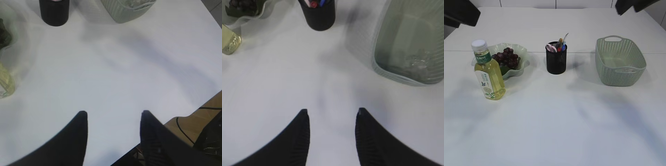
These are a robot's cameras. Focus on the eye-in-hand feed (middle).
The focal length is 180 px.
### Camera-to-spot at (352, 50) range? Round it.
46 cm

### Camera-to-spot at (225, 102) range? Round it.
46 cm

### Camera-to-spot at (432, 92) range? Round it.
44 cm

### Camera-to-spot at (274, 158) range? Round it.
7 cm

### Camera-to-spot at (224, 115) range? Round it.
46 cm

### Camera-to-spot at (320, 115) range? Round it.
44 cm

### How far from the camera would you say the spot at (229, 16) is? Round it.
45 cm

